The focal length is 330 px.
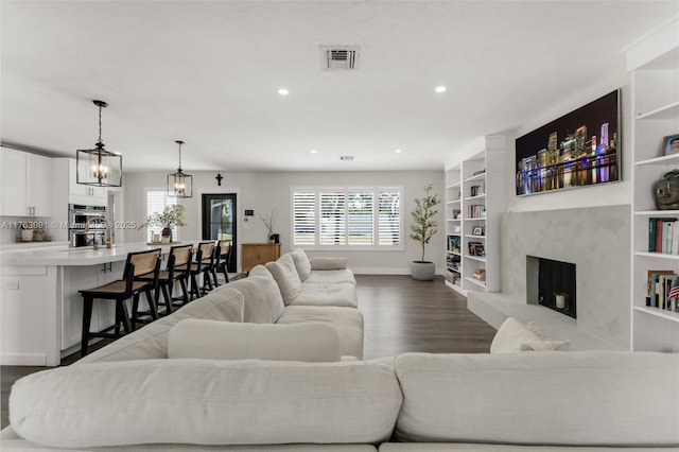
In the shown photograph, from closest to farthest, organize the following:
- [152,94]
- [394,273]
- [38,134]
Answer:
[152,94]
[38,134]
[394,273]

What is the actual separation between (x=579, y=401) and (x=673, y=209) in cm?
242

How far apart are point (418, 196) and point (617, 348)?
5.36m

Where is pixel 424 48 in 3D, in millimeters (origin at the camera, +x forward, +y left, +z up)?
(2451, -639, 1330)

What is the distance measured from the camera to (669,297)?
2389 mm

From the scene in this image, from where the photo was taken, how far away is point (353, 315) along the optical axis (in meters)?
2.77

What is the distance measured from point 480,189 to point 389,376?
5.17 meters

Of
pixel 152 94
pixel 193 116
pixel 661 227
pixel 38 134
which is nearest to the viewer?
pixel 661 227

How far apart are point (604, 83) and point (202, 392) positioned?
4.06 meters

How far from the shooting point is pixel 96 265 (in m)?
3.39

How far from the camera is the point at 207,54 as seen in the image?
2.55 m

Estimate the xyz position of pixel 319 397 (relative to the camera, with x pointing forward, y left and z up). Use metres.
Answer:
(0.81, 0.05, -0.42)

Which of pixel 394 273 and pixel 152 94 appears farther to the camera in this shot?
pixel 394 273

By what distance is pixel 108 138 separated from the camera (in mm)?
5004

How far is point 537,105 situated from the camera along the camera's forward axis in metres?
3.71

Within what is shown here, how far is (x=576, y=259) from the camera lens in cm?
338

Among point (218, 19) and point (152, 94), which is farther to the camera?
point (152, 94)

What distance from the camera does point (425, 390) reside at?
84 cm

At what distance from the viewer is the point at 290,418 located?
2.57 ft

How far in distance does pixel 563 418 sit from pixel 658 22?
2.79 meters

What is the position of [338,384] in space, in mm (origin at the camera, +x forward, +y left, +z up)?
(827, 1, -401)

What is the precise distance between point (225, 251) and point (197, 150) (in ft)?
6.13

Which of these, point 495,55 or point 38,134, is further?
point 38,134
